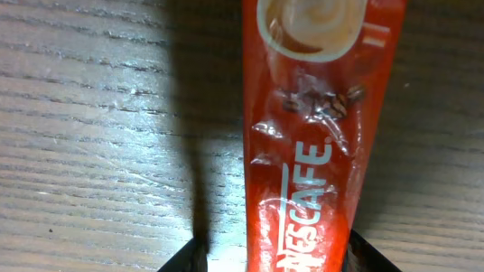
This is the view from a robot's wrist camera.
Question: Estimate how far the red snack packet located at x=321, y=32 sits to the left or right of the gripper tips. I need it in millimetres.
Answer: right: 10 millimetres

